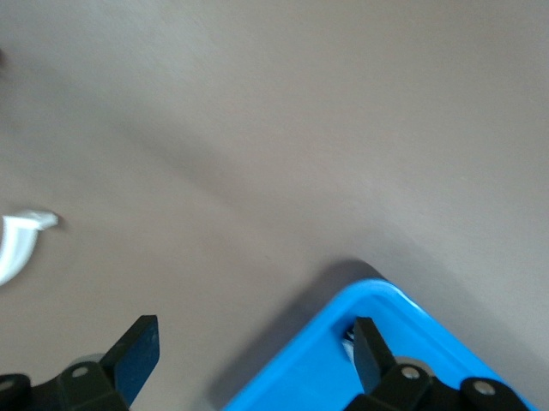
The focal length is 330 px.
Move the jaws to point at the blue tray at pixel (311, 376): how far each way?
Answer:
right 0.046 metres and down 0.126 metres
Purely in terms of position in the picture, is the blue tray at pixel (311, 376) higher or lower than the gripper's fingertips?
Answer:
lower
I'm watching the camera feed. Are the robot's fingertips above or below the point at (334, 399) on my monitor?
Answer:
above
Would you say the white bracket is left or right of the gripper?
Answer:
left
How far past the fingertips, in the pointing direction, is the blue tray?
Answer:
approx. 0.167 metres
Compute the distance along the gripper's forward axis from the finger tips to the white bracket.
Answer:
approx. 0.113 metres
